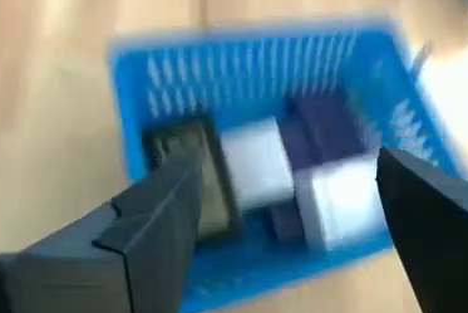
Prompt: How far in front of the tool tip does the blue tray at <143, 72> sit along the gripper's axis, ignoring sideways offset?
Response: 83 mm

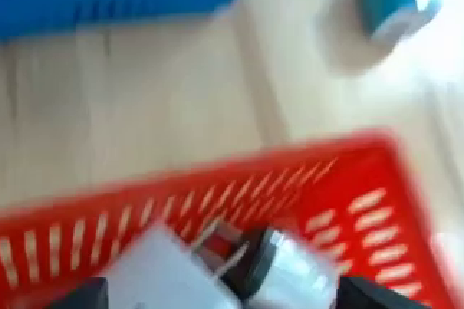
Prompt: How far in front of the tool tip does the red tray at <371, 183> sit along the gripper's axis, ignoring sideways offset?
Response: 69 mm

